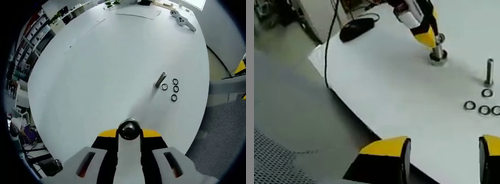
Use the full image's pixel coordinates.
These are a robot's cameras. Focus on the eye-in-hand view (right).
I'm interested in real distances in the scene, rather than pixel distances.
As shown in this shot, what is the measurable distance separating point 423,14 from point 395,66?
0.153 meters

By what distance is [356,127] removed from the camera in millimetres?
352

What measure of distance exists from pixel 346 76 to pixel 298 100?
0.150 meters

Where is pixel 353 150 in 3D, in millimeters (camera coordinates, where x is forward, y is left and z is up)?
(322, 45, -102)

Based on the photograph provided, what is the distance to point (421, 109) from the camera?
0.312 metres

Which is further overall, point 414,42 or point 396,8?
point 414,42

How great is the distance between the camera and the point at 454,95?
0.984ft

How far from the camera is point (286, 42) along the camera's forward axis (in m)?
2.736

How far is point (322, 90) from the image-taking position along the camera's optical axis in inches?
17.83

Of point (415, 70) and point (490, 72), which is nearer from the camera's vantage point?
point (490, 72)

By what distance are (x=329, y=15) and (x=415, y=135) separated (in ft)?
6.488

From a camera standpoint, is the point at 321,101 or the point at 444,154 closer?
the point at 444,154

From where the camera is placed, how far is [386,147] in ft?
0.337

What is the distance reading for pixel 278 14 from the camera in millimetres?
3616

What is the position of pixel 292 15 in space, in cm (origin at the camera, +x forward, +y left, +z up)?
(340.1, 180.0, 138.9)

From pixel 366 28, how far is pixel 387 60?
163 millimetres

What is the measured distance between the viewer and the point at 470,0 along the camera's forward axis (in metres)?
0.451
